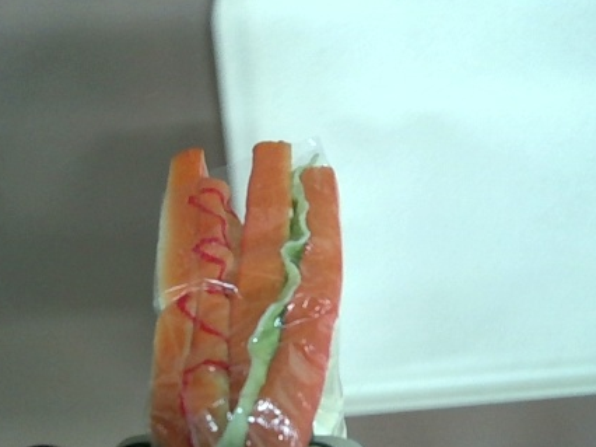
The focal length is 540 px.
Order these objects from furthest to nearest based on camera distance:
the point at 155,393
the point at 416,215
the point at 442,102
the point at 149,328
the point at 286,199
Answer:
the point at 149,328 > the point at 416,215 > the point at 442,102 > the point at 286,199 > the point at 155,393

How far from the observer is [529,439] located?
1.214ft

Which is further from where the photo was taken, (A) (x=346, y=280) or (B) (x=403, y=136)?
(A) (x=346, y=280)

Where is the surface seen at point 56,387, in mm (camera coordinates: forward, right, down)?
(330, -149, 101)

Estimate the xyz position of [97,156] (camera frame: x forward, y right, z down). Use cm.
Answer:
(27.2, -10.0, -3.4)

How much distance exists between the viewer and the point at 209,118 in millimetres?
267

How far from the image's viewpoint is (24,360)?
32.0 centimetres

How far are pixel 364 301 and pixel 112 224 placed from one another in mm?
146

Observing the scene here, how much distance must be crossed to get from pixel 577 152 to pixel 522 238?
0.177 feet

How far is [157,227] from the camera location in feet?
0.951

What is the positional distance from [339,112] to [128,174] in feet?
0.365

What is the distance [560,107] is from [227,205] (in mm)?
203

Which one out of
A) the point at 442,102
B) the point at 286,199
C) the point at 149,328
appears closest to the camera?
the point at 286,199

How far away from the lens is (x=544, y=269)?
0.313m

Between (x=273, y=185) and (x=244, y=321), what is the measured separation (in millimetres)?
46

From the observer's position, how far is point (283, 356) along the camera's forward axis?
0.116 m

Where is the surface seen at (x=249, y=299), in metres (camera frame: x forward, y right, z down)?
(0.126, -0.011, 0.018)

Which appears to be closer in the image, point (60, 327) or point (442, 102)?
point (442, 102)

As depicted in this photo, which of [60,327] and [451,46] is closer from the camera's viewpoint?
[451,46]

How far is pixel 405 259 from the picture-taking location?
30.4 centimetres

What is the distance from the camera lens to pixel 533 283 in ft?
1.038

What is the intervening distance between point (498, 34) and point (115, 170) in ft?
0.651

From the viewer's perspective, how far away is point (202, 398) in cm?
11.0
